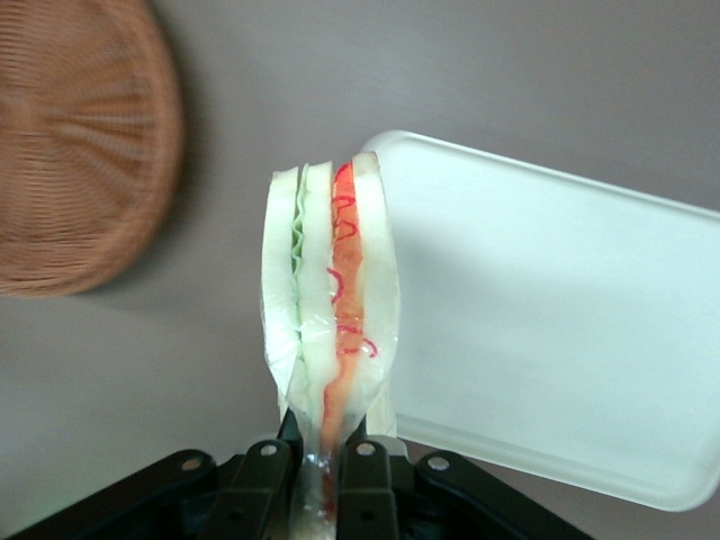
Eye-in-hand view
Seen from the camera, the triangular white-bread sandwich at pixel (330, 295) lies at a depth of 151 millimetres.
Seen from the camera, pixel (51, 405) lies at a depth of 454 millimetres.
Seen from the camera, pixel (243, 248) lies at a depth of 388 millimetres.
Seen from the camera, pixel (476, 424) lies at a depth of 407 millimetres.
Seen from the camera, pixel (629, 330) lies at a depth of 371 millimetres.
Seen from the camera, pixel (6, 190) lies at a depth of 383 millimetres.
